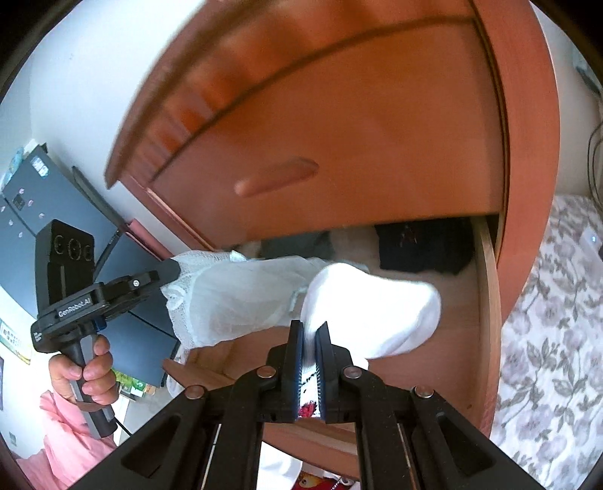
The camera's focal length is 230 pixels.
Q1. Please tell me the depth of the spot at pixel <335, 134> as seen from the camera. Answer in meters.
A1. The spot at pixel <335, 134> has a depth from the camera of 0.140 meters.

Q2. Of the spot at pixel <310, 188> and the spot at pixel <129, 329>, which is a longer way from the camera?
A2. Between the spot at pixel <310, 188> and the spot at pixel <129, 329>, the object deeper in the scene is the spot at pixel <129, 329>.

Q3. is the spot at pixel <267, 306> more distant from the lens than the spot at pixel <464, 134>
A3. Yes.

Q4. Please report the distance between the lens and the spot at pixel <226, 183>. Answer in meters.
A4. The distance from the camera to the spot at pixel <226, 183> is 0.214 meters.

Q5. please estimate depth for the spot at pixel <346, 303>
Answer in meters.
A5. From the viewpoint of this photo, the spot at pixel <346, 303> is 0.121 meters away.

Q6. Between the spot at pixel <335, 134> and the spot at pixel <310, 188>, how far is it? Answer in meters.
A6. Measured point to point, the spot at pixel <310, 188> and the spot at pixel <335, 134> are 0.059 meters apart.

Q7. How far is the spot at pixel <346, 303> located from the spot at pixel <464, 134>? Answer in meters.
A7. Measured point to point, the spot at pixel <346, 303> and the spot at pixel <464, 134> are 0.131 meters apart.

